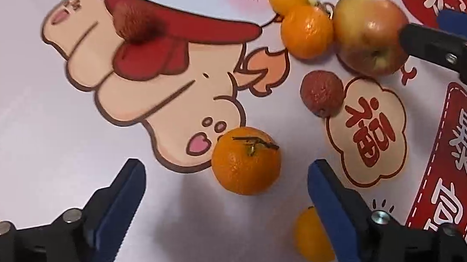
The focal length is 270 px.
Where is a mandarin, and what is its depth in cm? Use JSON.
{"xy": [247, 160], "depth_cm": 13.5}
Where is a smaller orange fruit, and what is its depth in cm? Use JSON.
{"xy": [311, 238], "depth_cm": 12.6}
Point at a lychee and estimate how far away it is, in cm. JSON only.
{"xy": [322, 92], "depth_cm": 16.4}
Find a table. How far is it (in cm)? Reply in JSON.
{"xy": [10, 147], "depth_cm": 15.3}
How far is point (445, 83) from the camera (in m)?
0.208
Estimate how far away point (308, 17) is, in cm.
17.6
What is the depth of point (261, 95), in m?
0.185
